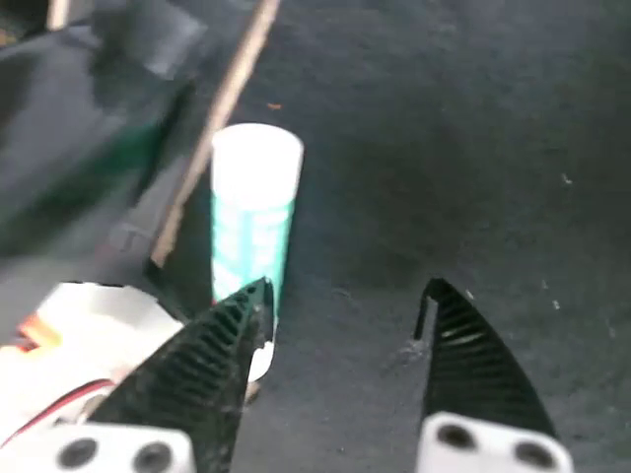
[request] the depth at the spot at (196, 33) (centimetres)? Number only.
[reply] 10.4
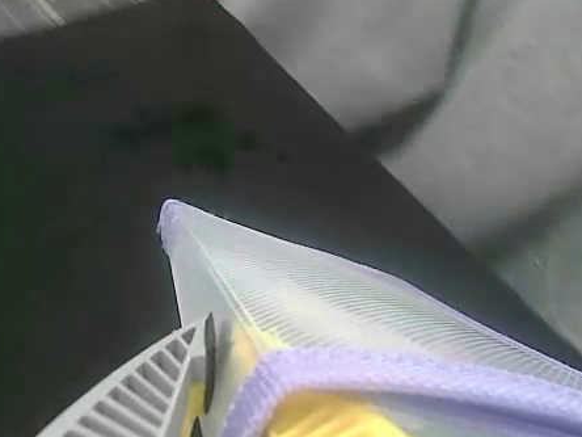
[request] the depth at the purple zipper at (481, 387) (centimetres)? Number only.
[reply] 11.2
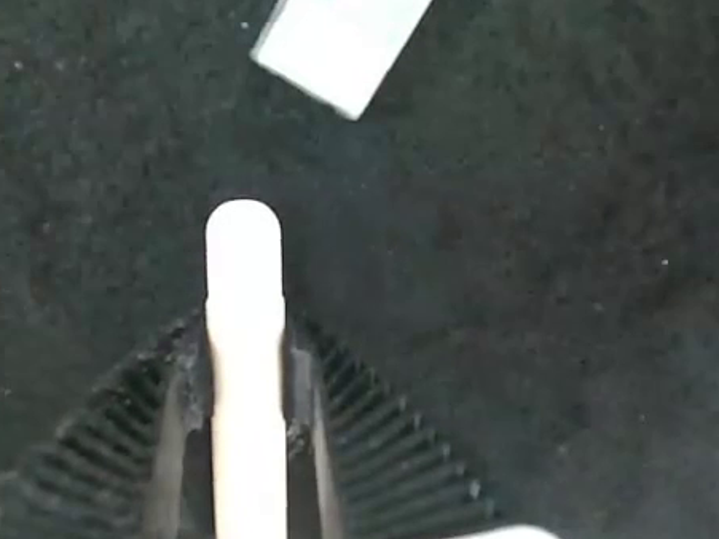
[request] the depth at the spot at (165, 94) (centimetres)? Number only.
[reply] 11.2
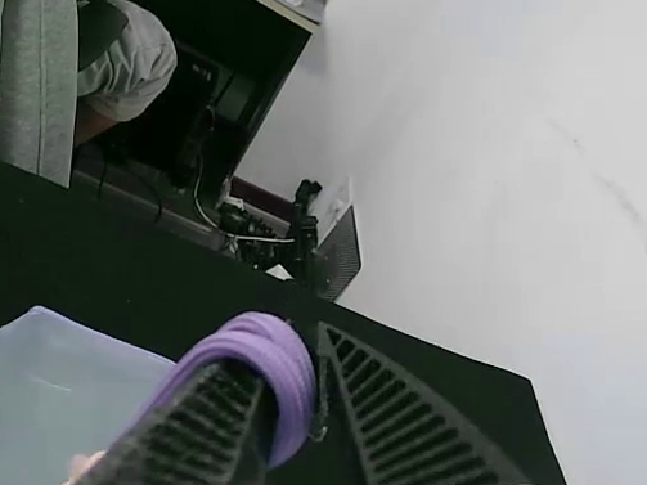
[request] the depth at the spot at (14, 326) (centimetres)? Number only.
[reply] 41.5
